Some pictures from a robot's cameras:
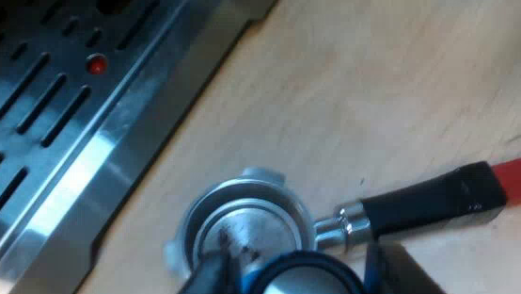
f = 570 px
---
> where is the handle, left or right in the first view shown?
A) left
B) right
B
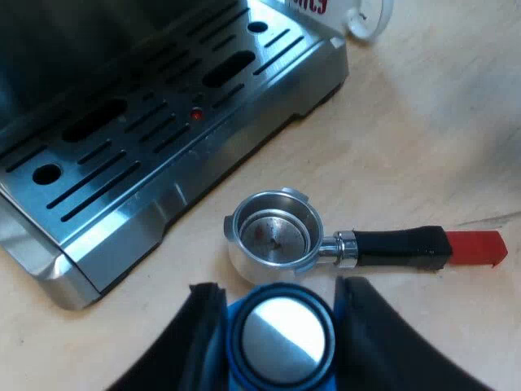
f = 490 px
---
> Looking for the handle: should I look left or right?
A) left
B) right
B
